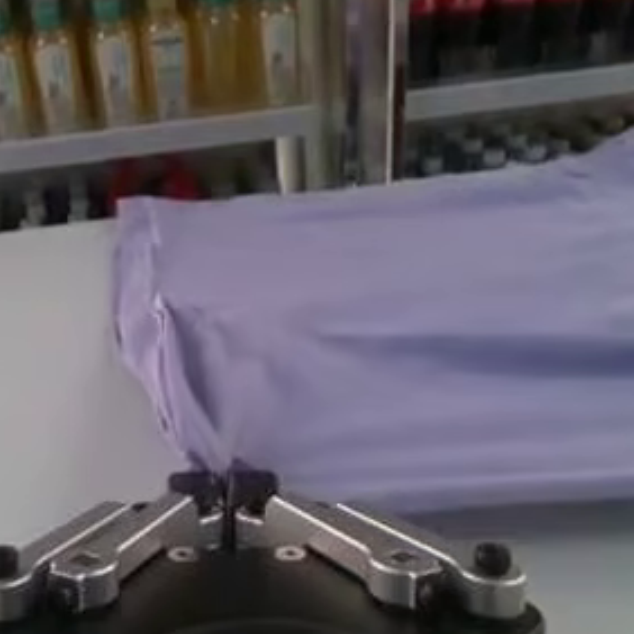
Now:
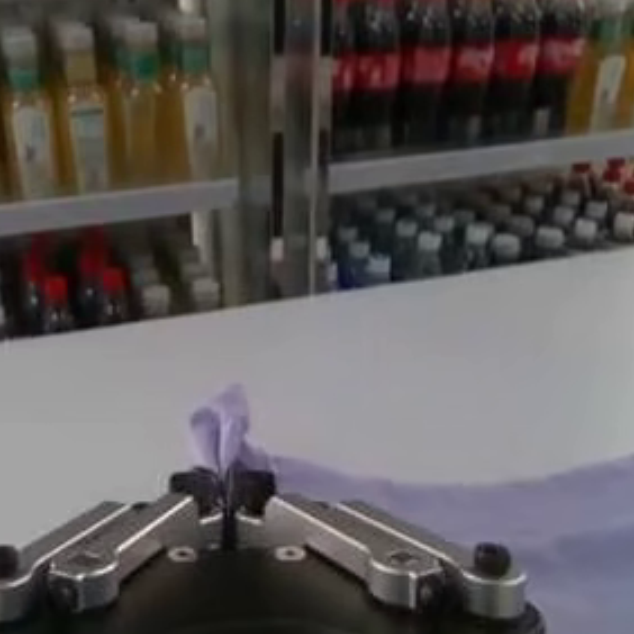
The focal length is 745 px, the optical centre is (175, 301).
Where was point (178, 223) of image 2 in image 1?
[261, 150]
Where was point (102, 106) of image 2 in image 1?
[182, 35]
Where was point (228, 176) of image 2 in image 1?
[305, 103]
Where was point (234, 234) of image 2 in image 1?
[317, 162]
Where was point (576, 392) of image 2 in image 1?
[586, 264]
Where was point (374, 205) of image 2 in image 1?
[462, 135]
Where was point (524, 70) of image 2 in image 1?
out of view
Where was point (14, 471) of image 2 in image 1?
[62, 316]
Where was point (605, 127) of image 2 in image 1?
out of view
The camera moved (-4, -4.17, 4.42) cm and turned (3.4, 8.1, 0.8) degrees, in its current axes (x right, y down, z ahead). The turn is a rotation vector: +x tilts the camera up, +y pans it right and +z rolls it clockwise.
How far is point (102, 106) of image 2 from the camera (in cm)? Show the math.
Same point in image 1: (182, 35)
Lens distortion: small
With the camera's turn undone = (182, 35) rotated by (-3.4, -8.1, -0.8) degrees = (74, 82)
Shift in x = 74 - 102 = -28 px
Pixels from centre = 74 - 175 = -101 px
Depth = (focal length * move right - pixels from centre * move ahead) / shift = (745 * (-4) - (-101) * 4.42) / (-28) = (-2980 - (-446.42)) / (-28) = -2533.58 / (-28) = 90.5 cm
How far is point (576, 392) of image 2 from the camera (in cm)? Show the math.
Same point in image 1: (586, 264)
Lens distortion: small
With the camera's turn undone = (586, 264) rotated by (-3.4, -8.1, -0.8) degrees = (457, 305)
Shift in x = 457 - 576 = -119 px
Pixels from centre = 457 - 175 = 282 px
Depth = (focal length * move right - pixels from centre * move ahead) / shift = (745 * (-4) - 282 * 4.42) / (-119) = (-2980 - 1246.44) / (-119) = -4226.44 / (-119) = 35.5 cm
